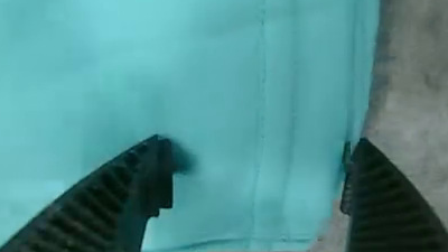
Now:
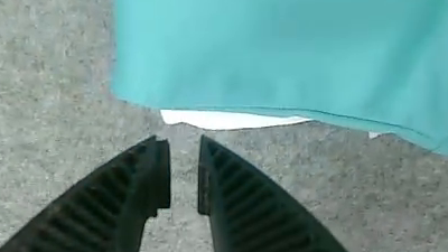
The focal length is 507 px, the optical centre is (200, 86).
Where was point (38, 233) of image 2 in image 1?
on the gripper
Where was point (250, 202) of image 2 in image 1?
on the gripper
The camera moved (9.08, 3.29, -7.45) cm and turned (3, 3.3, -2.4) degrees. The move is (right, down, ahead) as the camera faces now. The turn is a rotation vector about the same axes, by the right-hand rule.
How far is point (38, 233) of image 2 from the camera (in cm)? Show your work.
In image 1: it moves with the camera, so can't triangulate
Depth ≈ 9.7 cm
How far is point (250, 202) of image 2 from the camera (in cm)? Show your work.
In image 1: it moves with the camera, so can't triangulate
Depth ≈ 10.9 cm
